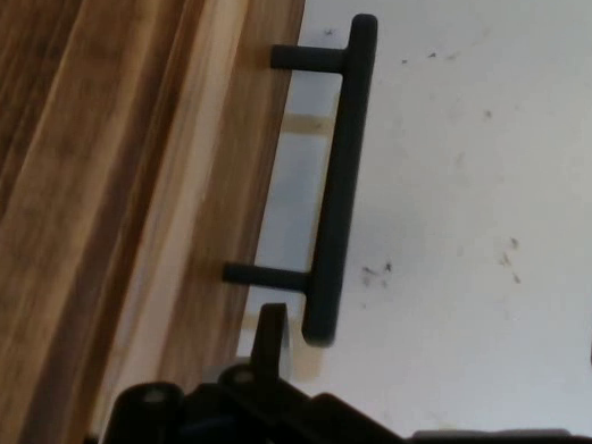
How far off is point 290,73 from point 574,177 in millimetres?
183

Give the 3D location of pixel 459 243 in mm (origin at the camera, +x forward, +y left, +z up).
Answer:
(384, -92, -12)

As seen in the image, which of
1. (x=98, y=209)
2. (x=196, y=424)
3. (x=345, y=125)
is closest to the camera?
(x=196, y=424)

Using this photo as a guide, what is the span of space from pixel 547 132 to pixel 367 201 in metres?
0.114

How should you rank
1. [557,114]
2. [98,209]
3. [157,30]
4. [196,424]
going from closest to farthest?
1. [196,424]
2. [98,209]
3. [157,30]
4. [557,114]

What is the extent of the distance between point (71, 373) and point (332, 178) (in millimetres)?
149

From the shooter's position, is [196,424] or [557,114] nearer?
[196,424]

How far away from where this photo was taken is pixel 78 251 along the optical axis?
0.858ft

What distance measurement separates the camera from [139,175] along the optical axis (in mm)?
278

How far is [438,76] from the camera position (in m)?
0.432

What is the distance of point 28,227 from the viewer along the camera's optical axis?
267 millimetres

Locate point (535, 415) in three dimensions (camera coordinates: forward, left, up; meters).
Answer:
(0.341, -0.118, -0.095)

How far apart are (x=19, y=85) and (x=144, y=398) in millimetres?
215

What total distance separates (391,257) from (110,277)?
175mm

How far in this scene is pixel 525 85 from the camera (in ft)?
1.377

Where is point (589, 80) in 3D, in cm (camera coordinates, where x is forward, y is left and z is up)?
(41.4, -17.8, 8.6)

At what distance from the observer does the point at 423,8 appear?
45.7cm

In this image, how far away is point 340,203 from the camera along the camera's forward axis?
327 mm

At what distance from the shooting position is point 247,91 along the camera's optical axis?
33.5 centimetres

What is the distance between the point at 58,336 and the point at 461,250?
22.2cm

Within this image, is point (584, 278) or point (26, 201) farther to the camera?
point (584, 278)

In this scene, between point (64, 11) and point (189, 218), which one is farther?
point (64, 11)

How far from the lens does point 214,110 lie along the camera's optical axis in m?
0.300
